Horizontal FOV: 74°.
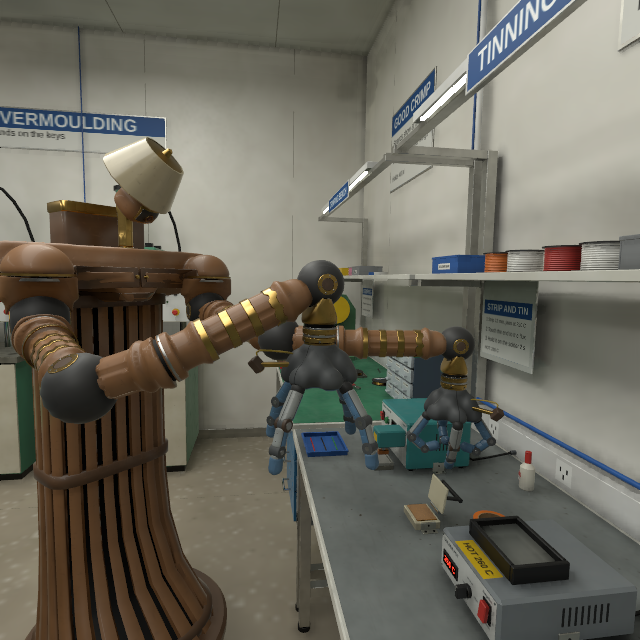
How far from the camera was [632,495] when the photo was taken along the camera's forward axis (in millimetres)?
976

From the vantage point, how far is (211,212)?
3.454 metres

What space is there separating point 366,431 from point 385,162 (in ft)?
4.145

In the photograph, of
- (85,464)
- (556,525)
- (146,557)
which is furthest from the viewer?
(146,557)

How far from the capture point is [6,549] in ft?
6.966

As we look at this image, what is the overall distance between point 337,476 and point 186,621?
2.146 feet

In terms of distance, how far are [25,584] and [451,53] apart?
309.5cm

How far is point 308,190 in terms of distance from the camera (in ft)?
11.654

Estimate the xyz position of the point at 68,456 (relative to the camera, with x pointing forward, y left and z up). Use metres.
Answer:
(1.182, 0.697, -0.379)

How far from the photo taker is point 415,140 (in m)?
1.420

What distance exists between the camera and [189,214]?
3430 mm

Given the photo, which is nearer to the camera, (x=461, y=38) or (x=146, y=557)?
(x=146, y=557)

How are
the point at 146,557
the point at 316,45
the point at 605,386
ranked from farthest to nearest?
the point at 316,45 → the point at 146,557 → the point at 605,386

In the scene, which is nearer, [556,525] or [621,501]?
[556,525]

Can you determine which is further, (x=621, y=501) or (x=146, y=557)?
(x=146, y=557)

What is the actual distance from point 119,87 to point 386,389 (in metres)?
3.054

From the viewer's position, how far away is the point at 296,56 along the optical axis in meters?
3.434

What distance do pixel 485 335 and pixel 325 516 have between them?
0.932 meters

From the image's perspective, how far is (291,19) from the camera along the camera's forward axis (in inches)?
119.54

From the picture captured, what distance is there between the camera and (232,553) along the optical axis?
2.120 meters

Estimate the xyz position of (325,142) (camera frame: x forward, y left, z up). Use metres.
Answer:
(3.534, -0.046, 1.471)

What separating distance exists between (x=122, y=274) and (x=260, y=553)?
5.369 ft

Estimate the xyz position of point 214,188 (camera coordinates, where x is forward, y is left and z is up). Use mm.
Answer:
(3439, 851, 1061)
